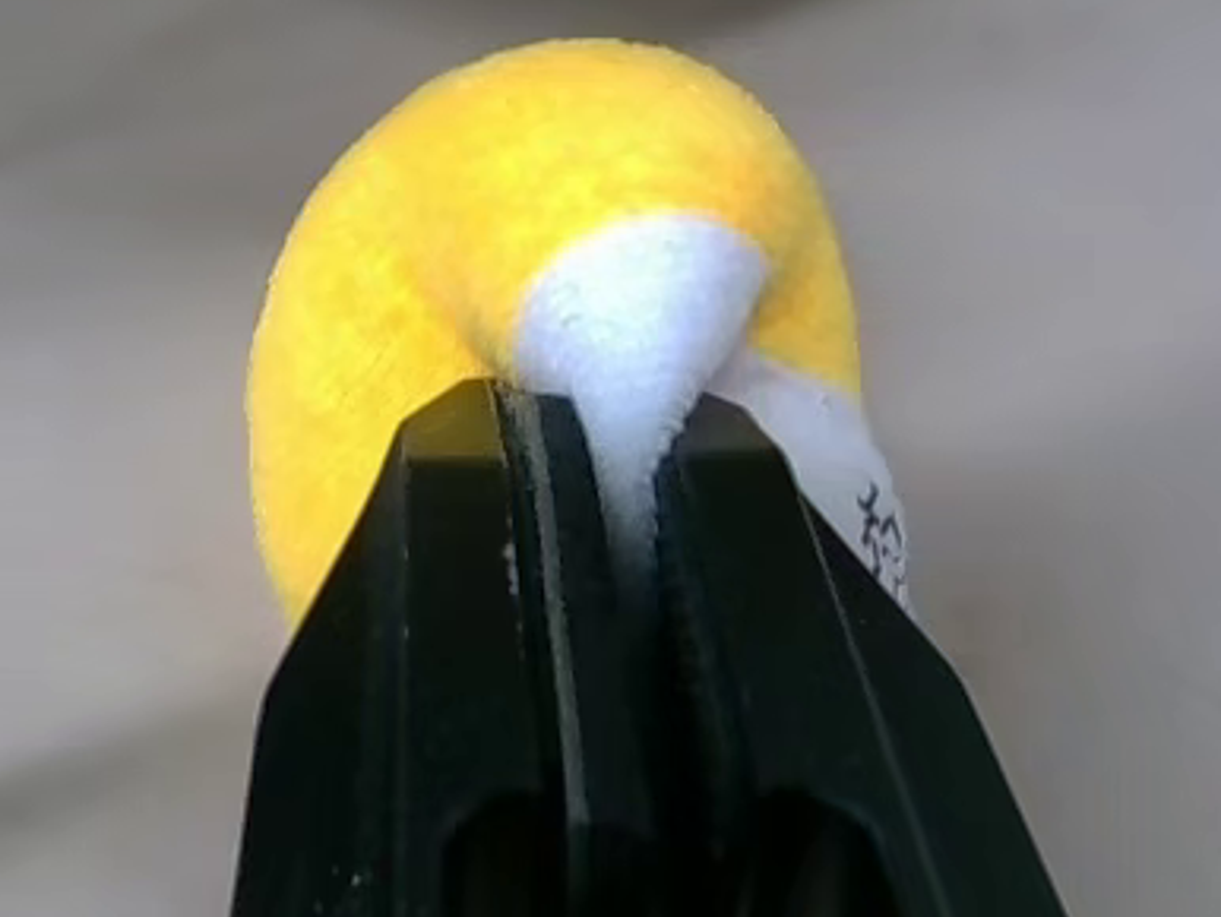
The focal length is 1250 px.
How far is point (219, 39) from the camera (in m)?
0.179
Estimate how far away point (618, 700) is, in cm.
6.2
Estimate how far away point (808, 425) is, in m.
0.091
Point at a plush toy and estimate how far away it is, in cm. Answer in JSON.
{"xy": [577, 219], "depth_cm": 8.9}
